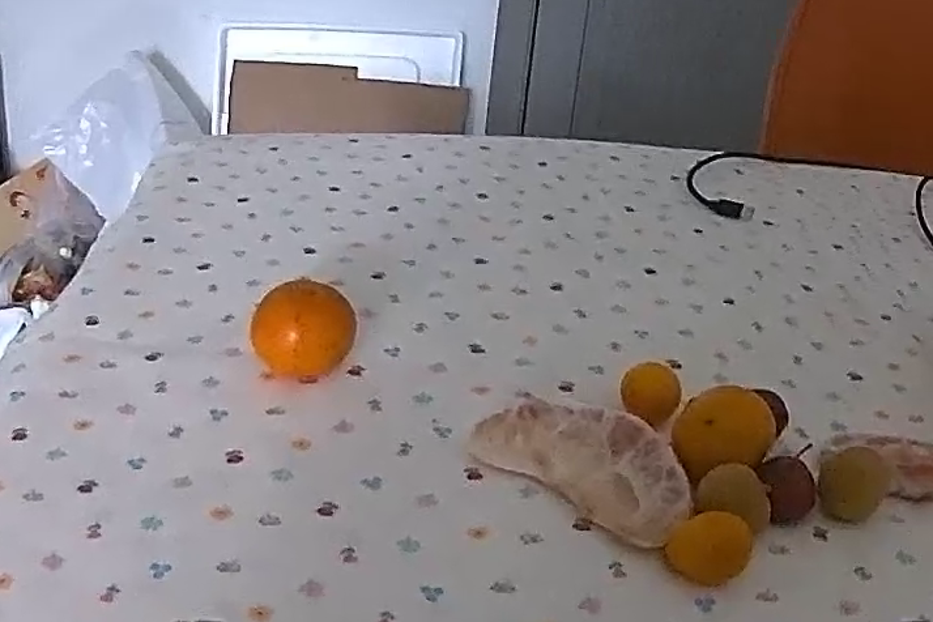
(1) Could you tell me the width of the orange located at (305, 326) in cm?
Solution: 4.2 centimeters.
